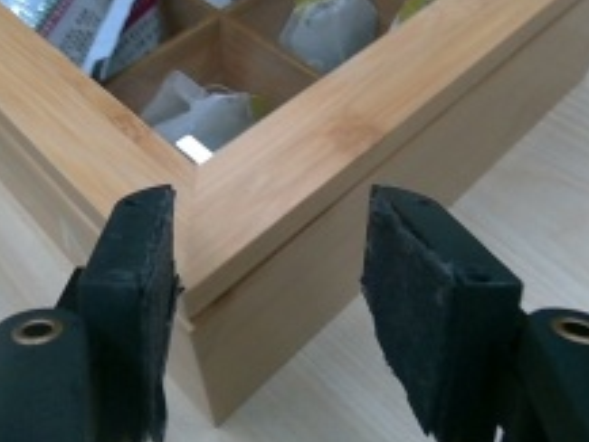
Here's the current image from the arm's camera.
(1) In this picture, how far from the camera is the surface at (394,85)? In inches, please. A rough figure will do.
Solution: Approximately 6 inches
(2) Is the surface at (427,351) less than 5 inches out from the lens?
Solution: Yes
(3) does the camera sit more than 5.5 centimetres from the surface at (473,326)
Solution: Yes
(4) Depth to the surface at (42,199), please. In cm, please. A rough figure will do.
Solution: Approximately 18 centimetres
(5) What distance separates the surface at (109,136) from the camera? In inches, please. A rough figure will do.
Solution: Approximately 5 inches
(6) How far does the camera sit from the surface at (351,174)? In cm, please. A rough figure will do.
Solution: Approximately 14 centimetres
